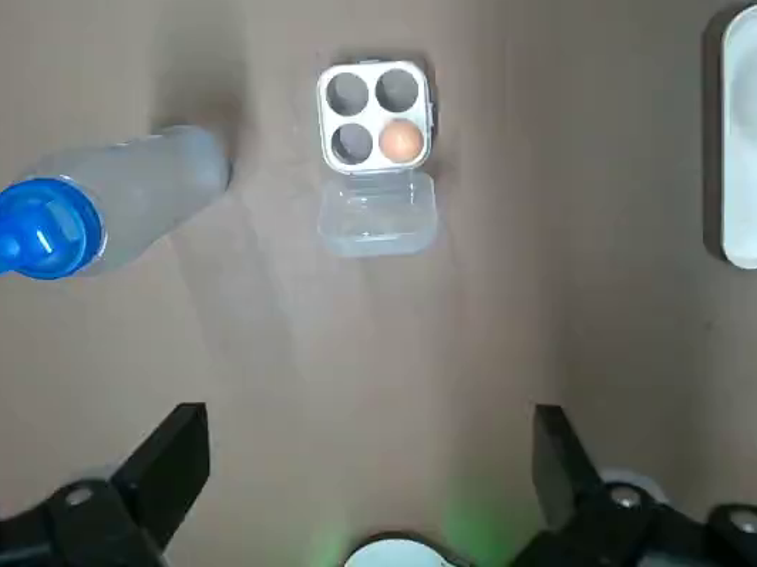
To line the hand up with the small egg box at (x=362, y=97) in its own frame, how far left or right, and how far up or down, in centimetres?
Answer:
Move 3.8 centimetres left and 13.3 centimetres up.
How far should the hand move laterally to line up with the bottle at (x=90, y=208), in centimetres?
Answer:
Probably 19.2 centimetres left.
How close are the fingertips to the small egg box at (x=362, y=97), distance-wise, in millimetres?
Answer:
It measures 414 millimetres.
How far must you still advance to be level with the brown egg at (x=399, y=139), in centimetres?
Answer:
36.4 centimetres forward.
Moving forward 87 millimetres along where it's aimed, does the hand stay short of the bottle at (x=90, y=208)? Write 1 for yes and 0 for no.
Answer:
1
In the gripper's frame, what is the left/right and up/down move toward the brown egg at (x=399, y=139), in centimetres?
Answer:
It's 0.2 centimetres left and 9.1 centimetres up in the gripper's frame.
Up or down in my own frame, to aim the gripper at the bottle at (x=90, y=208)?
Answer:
For pointing at the bottle at (x=90, y=208), the required vertical shift in the end effector's frame is up.
